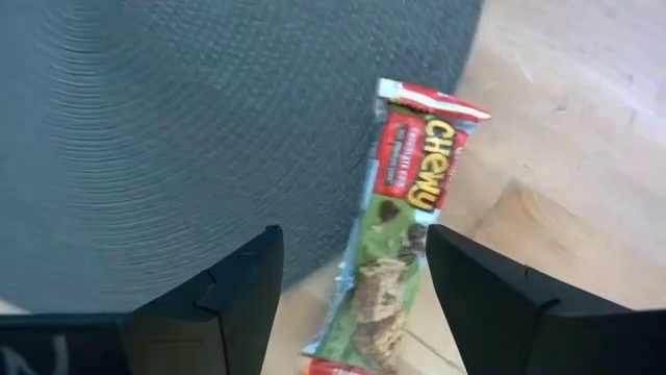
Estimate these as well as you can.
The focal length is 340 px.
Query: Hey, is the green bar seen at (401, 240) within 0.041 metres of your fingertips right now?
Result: Yes
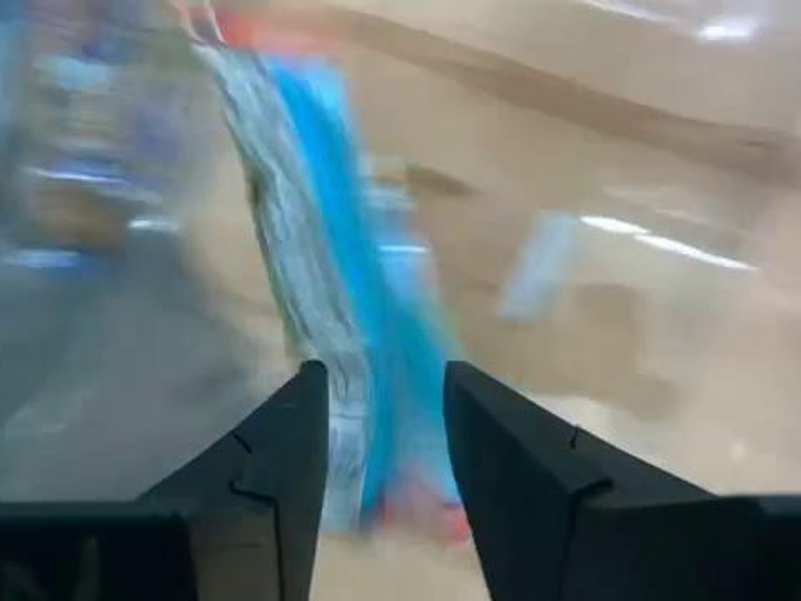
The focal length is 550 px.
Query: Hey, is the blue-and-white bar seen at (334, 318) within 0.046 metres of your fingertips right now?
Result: No
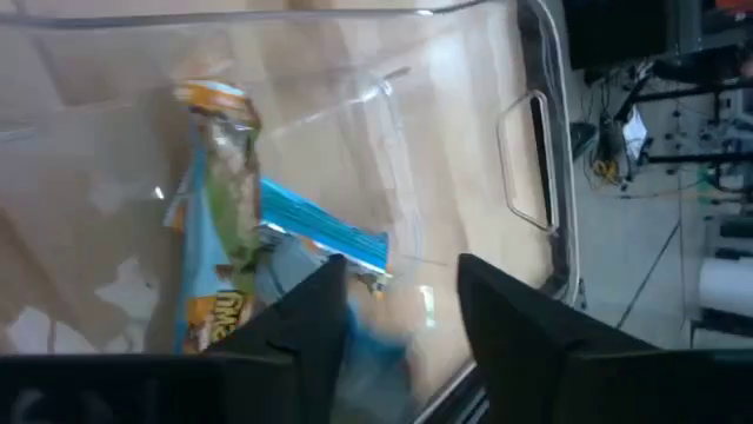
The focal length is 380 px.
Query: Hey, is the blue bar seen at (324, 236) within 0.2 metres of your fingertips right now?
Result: Yes
